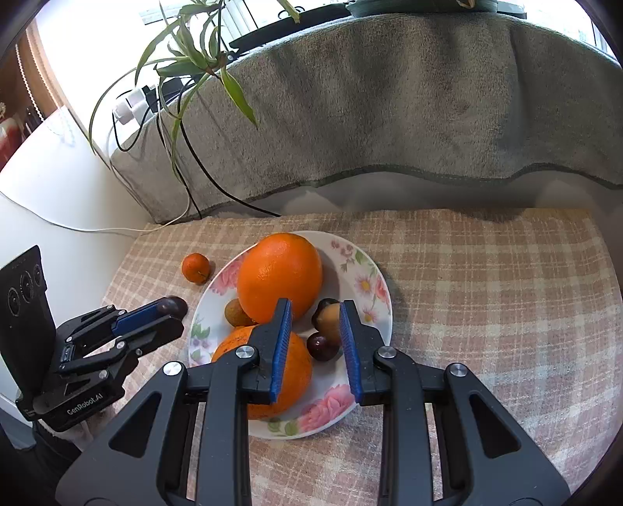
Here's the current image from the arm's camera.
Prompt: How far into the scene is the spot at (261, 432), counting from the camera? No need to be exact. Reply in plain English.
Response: Looking through the camera, the spot at (261, 432) is about 122 mm away.

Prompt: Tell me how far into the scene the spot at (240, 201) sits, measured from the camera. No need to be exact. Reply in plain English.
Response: Seen from the camera, the spot at (240, 201) lies at a depth of 333 mm.

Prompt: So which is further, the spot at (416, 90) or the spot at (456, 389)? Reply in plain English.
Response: Of the two, the spot at (416, 90) and the spot at (456, 389), the farther is the spot at (416, 90).

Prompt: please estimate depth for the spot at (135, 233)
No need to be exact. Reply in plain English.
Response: The distance from the camera to the spot at (135, 233) is 454 mm.

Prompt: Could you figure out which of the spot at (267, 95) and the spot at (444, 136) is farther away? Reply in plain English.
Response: Between the spot at (267, 95) and the spot at (444, 136), the greater distance from the camera belongs to the spot at (267, 95).

